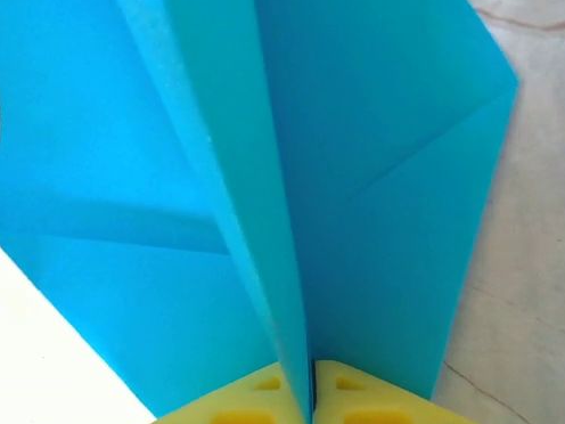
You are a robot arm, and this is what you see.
What distance separates the surface at 509,153 from the surface at 215,266? Give it in centimetres. approx. 7 centimetres
Estimate the distance between the camera and the surface at 546,315. Give it in centimetres. approx. 7 centimetres
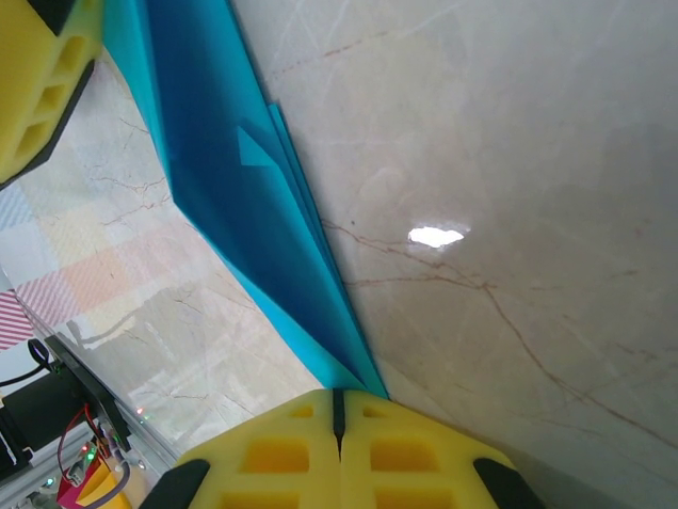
What distance separates the surface at 404,388 from the surface at 521,155? Give it in centimetres. approx. 5 centimetres
Estimate the distance between the camera and the surface at 404,388. Give it in centimetres. approx. 8 centimetres
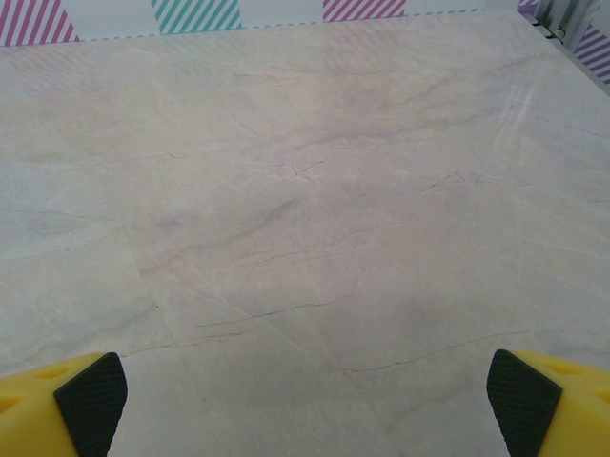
What distance separates the surface at 150,177 from the surface at 462,297? Give it in centimetres. approx. 20 centimetres
Estimate the distance between the camera and the surface at 78,336. Give it in centimetres. approx. 18 centimetres
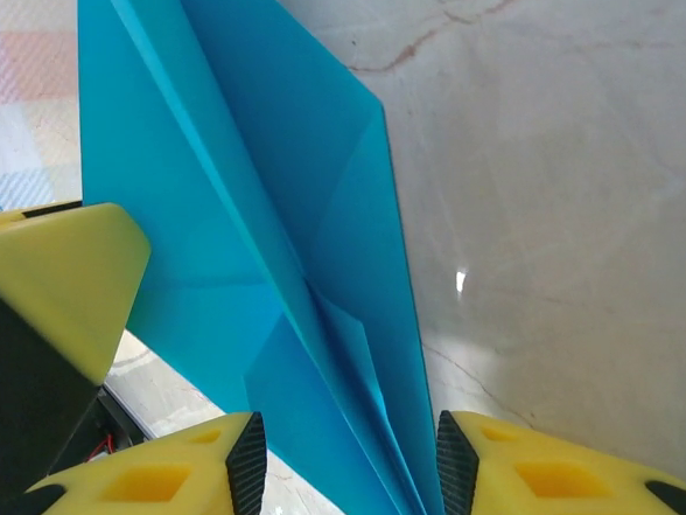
What distance separates the surface at 414,291 from the surface at 455,43? Give it in centimetres. approx. 5 centimetres
Estimate the distance between the camera and the surface at 257,477. Give it in centimetres. approx. 9 centimetres
